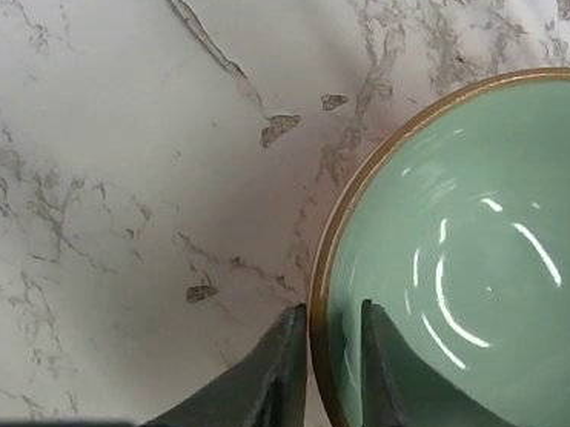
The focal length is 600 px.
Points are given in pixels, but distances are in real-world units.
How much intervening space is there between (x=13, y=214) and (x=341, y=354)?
0.122m

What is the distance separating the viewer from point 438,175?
164mm

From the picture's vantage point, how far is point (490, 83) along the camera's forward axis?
13.8 cm

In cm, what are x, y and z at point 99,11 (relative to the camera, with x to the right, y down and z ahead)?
(-5.9, -6.5, 20.2)

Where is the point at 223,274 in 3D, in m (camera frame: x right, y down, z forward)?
(-0.021, 0.021, 0.208)

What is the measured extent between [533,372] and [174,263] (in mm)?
121

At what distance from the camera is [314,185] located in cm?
20.9

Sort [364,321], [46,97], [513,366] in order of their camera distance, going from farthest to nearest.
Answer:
[46,97], [513,366], [364,321]

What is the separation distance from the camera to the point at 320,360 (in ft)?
0.450

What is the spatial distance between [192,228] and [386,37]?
93 millimetres

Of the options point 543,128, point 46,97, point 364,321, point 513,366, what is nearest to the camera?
point 364,321

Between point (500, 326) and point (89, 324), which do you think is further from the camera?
point (89, 324)

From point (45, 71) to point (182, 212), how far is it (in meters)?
0.062

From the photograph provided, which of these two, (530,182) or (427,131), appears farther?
(530,182)

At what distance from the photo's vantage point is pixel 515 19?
21.1 cm

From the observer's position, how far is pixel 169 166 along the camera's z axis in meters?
0.205

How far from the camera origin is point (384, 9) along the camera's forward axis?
208 millimetres

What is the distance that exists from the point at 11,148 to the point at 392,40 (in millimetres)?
131

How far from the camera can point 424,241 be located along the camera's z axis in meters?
0.173

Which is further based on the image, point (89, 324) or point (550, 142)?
point (89, 324)

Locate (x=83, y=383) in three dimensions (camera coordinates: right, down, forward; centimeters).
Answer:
(-6.7, 5.7, 20.6)

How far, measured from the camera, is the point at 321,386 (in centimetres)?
13.8
